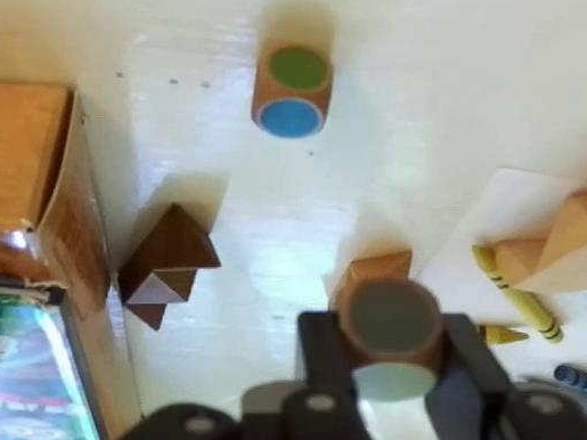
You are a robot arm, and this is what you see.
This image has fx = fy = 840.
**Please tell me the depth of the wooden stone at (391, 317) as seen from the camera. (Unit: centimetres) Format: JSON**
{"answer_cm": 16.0}

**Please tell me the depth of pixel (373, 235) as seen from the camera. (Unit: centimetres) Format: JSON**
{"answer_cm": 31.4}

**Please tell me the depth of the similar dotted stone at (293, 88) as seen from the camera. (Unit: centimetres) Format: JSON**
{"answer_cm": 22.4}

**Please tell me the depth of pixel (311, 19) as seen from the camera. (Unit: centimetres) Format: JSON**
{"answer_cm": 22.8}

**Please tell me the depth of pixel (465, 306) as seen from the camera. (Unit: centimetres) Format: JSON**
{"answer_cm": 35.6}

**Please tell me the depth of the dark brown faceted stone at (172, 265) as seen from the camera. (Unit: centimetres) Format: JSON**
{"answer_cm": 29.8}

